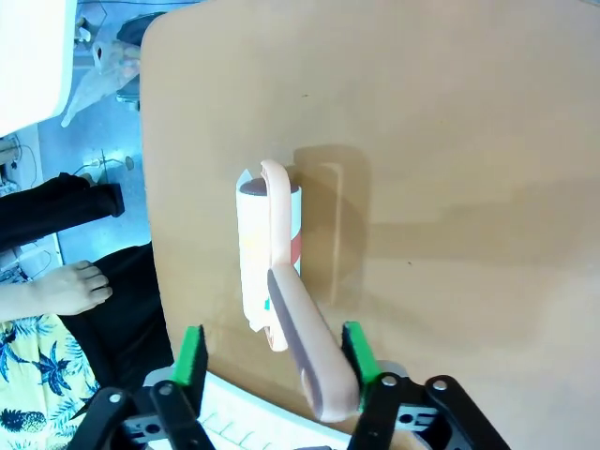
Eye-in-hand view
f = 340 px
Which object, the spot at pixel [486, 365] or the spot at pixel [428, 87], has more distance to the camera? spot at pixel [486, 365]
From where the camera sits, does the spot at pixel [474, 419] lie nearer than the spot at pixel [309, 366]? yes
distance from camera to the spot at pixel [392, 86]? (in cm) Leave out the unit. 18.3
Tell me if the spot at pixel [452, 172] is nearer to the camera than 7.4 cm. no
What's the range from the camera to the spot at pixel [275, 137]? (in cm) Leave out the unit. 24.2
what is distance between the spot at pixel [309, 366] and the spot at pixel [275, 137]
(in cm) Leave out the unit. 17.3
